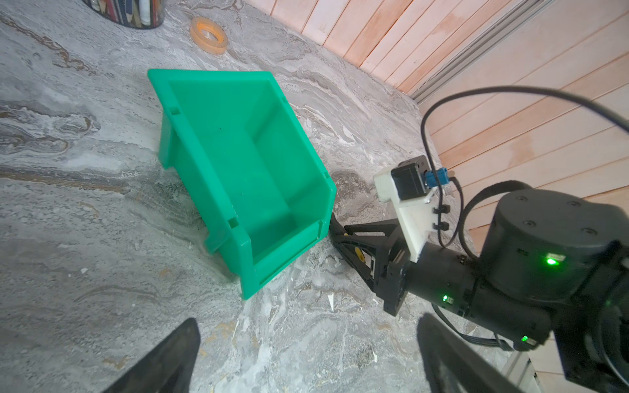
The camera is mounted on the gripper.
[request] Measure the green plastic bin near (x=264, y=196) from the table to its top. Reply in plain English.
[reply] The green plastic bin near (x=264, y=196) rises 81 mm from the table.
